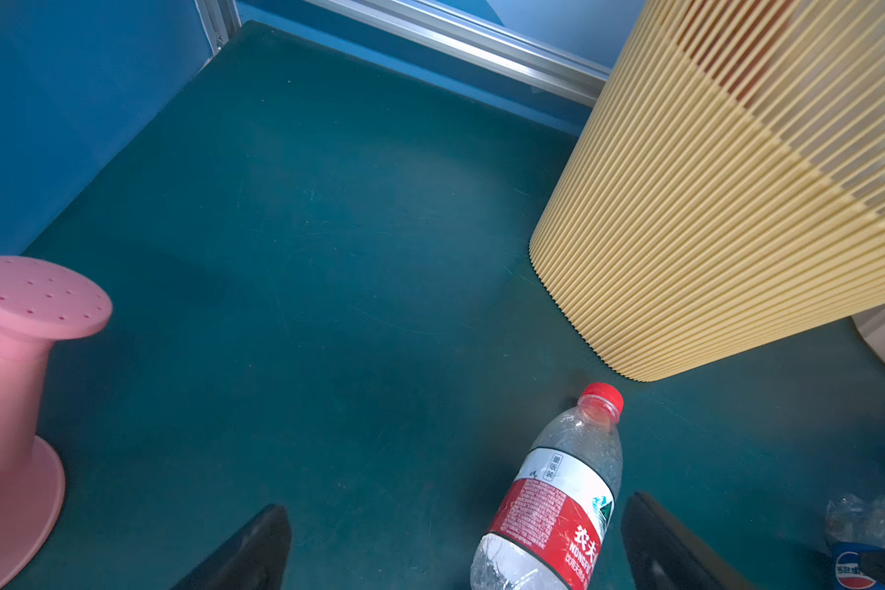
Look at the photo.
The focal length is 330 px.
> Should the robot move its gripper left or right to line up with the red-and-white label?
Right
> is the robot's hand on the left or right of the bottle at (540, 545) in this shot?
Left
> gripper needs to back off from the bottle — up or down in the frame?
Up
